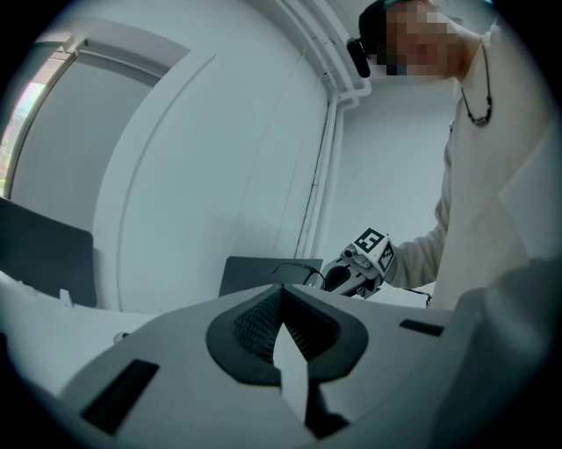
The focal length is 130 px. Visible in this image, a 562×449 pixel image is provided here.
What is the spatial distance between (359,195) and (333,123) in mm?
804

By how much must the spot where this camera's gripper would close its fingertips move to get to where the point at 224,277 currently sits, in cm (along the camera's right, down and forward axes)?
(-22.6, 15.9, 35.2)

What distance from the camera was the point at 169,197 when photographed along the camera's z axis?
0.393 metres

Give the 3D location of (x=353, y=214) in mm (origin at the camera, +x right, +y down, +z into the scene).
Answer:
(604, -66, 1030)

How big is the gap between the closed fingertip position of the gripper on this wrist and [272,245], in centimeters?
70.3

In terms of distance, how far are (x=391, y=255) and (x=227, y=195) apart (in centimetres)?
61.5

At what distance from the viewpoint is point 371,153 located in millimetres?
1025

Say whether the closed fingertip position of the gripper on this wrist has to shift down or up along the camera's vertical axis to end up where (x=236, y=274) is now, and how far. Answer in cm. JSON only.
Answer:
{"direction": "down", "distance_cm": 15.6}

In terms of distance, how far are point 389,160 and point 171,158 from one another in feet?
4.884

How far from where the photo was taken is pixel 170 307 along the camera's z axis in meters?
0.405

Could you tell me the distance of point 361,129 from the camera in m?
1.118

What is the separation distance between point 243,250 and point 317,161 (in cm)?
94.1

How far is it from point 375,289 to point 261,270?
467mm

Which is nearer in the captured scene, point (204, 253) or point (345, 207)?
point (204, 253)

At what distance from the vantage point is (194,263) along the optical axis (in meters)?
0.483

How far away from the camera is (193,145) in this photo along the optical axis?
1.383ft

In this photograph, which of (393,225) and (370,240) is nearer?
(370,240)

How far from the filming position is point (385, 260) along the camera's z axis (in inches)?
8.84

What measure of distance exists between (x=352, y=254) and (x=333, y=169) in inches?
42.06

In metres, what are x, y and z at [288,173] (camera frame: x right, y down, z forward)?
(0.047, -0.325, 0.842)

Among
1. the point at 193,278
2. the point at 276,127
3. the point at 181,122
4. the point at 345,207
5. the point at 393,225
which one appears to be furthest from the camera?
the point at 345,207

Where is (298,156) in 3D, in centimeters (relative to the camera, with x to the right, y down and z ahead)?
(12.0, -47.5, 89.2)

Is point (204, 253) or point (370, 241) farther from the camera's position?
point (204, 253)

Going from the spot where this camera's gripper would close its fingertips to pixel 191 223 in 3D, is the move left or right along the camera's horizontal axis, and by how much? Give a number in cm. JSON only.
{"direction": "left", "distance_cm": 36.1}

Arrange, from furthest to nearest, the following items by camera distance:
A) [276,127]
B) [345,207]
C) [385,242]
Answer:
[345,207], [276,127], [385,242]

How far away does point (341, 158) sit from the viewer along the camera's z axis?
1.196 m

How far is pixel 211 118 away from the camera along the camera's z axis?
1.462ft
